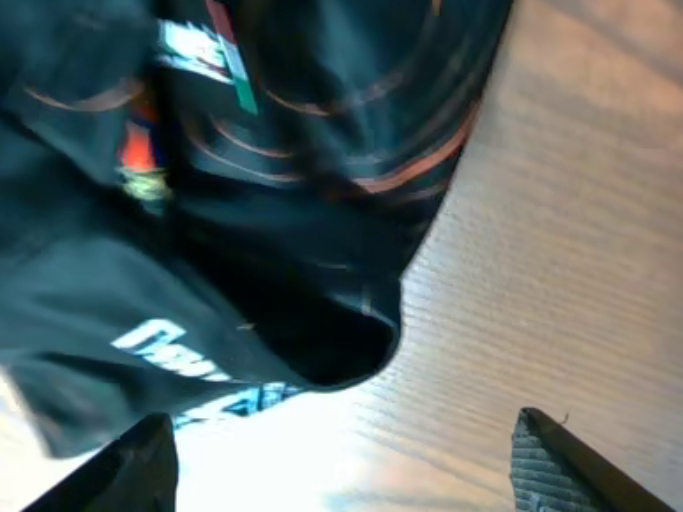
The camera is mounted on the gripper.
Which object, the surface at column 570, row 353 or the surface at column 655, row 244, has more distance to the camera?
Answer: The surface at column 570, row 353.
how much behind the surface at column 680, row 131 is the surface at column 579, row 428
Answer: Approximately 7.6 cm.
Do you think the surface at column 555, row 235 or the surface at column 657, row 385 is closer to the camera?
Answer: The surface at column 555, row 235.
